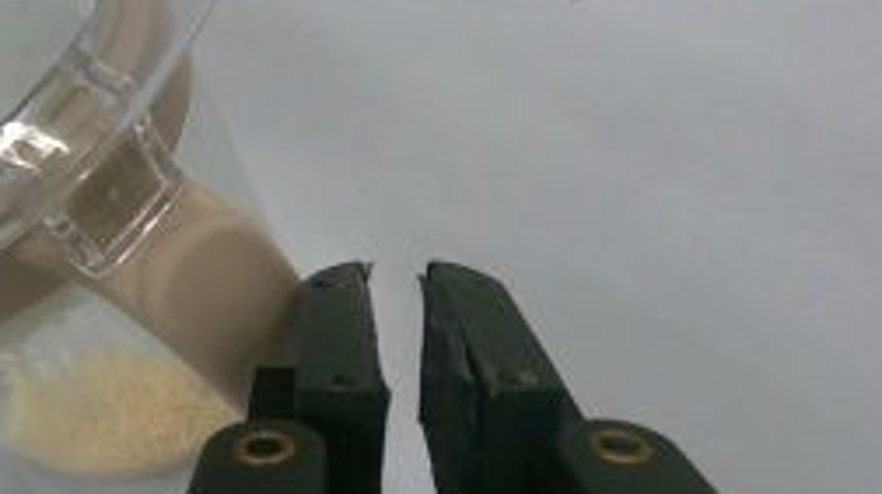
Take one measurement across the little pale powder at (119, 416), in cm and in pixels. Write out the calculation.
True size: about 2.8 cm
Opposite edges: (119, 355), (119, 474)
Size in pixels = 474 - 355 = 119 px
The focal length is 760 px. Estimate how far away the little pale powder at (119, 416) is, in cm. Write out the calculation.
Depth = focal length * true size / size in pixels = 760 * 2.8 / 119 = 17.9 cm
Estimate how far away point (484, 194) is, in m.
0.187
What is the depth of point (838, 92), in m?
0.181
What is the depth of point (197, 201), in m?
0.080
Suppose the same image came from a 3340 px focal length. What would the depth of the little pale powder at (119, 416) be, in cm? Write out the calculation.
Depth = focal length * true size / size in pixels = 3340 * 2.8 / 119 = 78.6 cm
